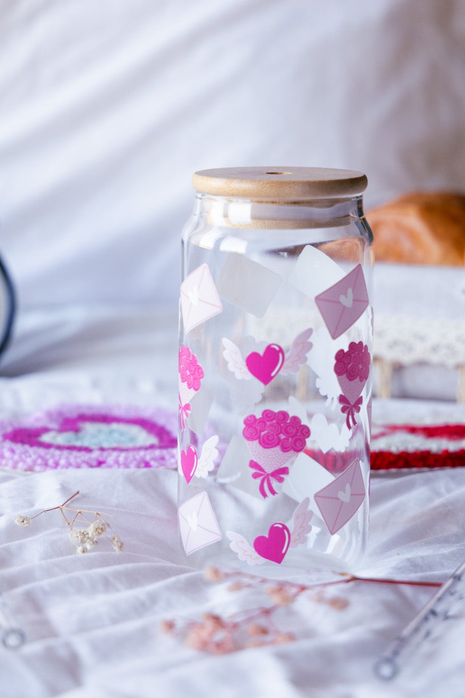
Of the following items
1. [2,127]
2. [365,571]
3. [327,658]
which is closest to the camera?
[327,658]

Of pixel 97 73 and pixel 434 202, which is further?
pixel 97 73

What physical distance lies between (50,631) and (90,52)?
877 mm

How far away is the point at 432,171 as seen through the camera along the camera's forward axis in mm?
1359

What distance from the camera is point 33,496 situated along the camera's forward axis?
2.21 ft

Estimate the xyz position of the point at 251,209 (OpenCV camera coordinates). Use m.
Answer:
(0.01, -0.08, 0.54)

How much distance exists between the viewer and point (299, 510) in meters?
0.57

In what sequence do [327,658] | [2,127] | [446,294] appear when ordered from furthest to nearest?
[2,127] → [446,294] → [327,658]

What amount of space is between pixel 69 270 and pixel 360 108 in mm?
429

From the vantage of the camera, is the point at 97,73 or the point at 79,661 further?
the point at 97,73

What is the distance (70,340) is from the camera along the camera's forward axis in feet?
3.65

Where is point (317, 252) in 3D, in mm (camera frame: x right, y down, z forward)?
(48, -55, 557)

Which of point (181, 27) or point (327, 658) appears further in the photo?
point (181, 27)

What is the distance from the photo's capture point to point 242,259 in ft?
1.85

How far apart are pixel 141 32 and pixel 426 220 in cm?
47

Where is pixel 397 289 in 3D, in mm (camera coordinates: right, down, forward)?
(156, -56, 931)

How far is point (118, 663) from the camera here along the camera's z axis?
0.48m

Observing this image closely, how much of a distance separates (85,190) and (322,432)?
0.73m

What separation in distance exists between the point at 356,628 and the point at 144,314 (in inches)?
28.8

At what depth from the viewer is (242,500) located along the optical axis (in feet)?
1.92

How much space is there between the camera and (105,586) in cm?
56

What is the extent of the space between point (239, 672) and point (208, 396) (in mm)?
178

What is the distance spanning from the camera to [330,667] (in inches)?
18.8
